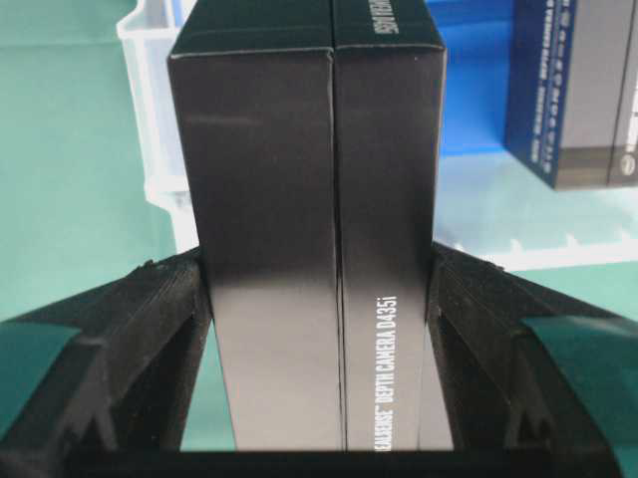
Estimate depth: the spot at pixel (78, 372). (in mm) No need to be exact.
91 mm
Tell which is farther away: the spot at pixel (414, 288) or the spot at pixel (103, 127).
the spot at pixel (103, 127)
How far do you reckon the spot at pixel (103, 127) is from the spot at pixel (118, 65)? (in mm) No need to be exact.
46 mm
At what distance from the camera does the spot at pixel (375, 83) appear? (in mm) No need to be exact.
120 mm
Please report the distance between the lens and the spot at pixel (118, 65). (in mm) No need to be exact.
429 mm
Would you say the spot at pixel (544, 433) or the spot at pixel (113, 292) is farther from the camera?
the spot at pixel (113, 292)
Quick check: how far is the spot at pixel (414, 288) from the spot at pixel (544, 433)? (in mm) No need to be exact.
60 mm
